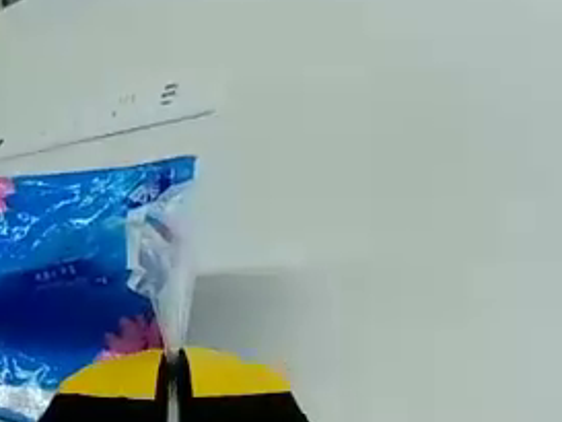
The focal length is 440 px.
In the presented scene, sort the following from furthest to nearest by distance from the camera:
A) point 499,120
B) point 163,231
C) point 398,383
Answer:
point 499,120 > point 398,383 > point 163,231

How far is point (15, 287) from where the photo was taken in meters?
0.13

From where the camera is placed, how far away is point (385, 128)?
0.23 metres

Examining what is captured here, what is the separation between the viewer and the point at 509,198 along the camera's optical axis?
0.601 feet

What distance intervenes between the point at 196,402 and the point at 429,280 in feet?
0.40

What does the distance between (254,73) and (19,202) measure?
0.19 metres

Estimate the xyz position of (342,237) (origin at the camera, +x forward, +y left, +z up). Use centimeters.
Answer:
(20.0, -2.9, -1.2)

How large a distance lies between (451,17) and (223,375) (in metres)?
0.28

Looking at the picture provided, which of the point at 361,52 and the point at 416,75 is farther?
the point at 361,52

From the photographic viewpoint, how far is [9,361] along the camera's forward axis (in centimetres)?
13.4

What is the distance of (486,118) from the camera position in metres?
0.21

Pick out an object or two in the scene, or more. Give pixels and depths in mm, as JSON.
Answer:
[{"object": "power strip", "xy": [143, 103], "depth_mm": 319}]

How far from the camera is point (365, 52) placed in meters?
0.28

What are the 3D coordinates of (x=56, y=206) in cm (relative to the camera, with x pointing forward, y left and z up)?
(15.7, 8.8, 0.0)

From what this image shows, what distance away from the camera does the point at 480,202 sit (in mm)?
187

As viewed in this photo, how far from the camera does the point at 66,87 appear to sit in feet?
1.26

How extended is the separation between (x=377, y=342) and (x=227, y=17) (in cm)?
31.3

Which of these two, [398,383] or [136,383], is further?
[398,383]
